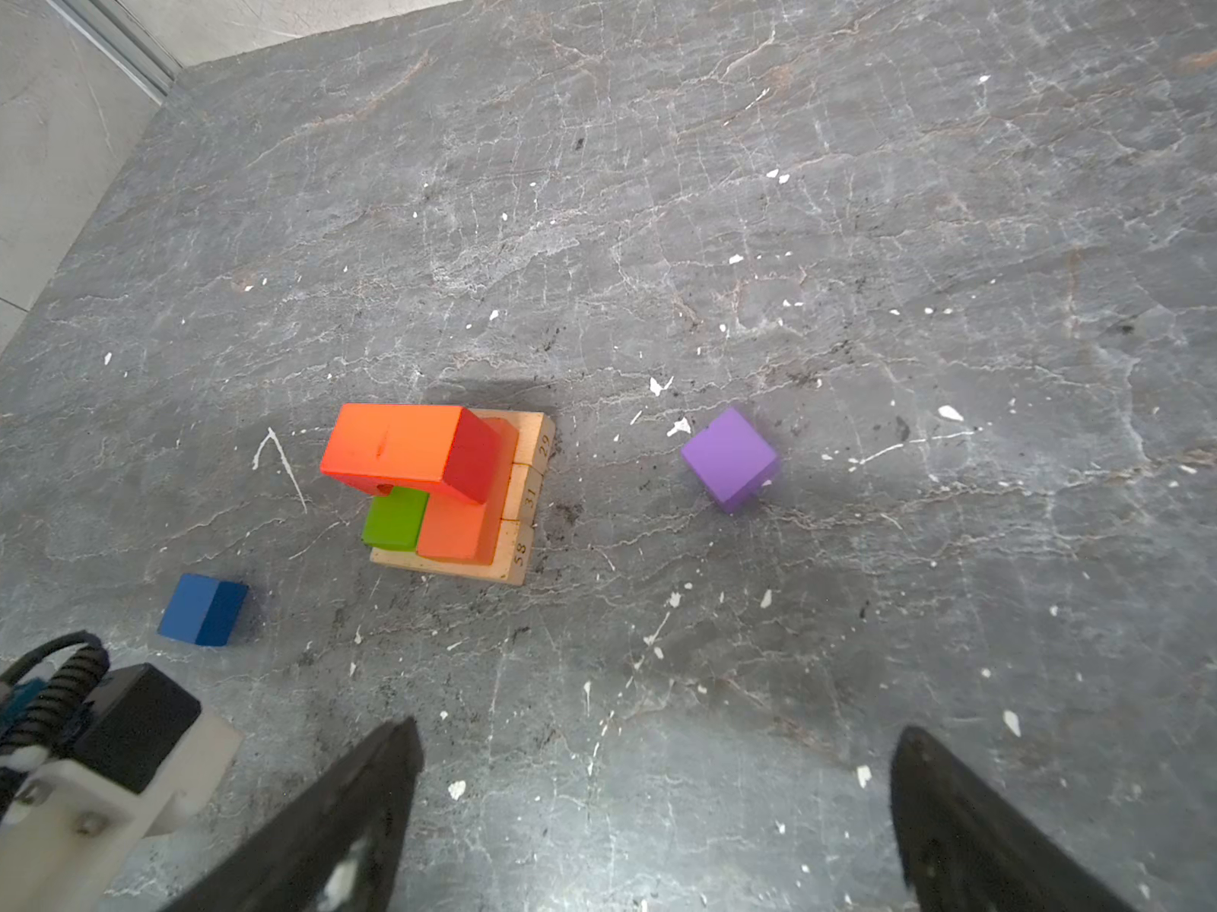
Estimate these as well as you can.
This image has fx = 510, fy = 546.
Which side border of the image, left or right, has more space between it and the blue block located at 204,609? Right.
If a vertical line swept across the image from right to left, which would it hit last: the purple cube located at 729,457 or the blue block located at 204,609? The blue block.
Turning the picture a quarter turn clockwise, is the purple cube located at 729,457 then above or below the wood block tower? Below.
